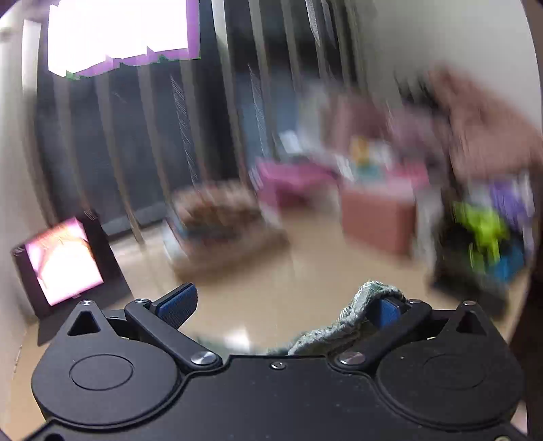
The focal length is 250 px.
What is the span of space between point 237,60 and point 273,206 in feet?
1.659

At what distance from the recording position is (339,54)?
88.6cm

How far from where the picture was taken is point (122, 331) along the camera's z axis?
78mm

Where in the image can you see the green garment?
[343, 319]

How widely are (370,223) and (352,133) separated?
0.927 ft

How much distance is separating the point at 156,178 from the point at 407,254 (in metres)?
0.697

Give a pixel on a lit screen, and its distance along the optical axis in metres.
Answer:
[64, 254], 0.450 metres

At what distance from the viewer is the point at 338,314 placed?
376 millimetres

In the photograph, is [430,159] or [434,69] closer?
[430,159]

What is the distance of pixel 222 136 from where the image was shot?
0.781 m

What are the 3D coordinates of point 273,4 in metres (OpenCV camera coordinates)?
(-0.024, -0.825, 0.695)

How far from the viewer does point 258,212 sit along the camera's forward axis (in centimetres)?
56.8

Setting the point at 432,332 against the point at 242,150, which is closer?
the point at 432,332

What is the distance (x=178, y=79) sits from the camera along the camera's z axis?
645 millimetres

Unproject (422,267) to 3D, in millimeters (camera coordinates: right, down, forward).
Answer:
(279, 86, 437)

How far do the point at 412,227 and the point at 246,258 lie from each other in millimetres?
351

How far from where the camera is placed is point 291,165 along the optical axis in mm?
730

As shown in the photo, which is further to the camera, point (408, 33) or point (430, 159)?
point (408, 33)

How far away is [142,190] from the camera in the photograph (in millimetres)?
685
